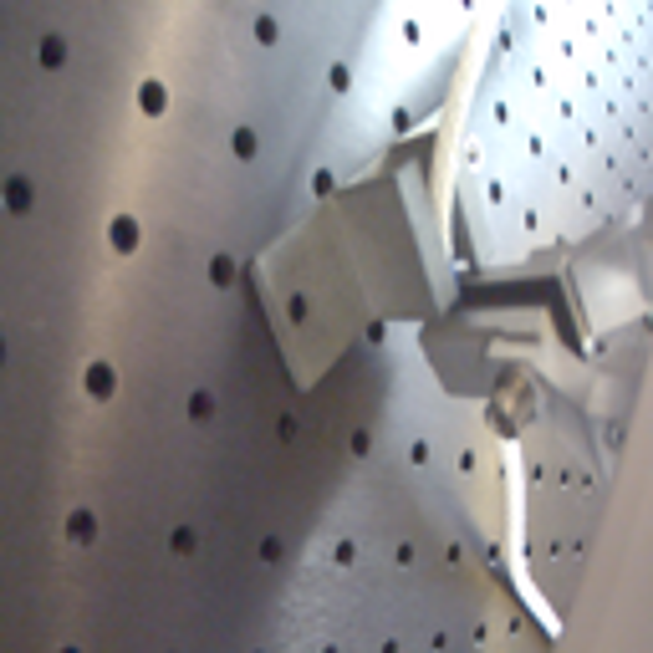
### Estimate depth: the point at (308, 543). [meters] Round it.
0.14

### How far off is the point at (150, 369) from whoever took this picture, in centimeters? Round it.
11

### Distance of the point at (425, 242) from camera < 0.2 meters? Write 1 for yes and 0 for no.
1

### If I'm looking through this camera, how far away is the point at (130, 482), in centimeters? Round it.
11

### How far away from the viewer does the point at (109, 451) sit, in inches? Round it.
4

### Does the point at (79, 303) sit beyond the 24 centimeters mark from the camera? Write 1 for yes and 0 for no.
0

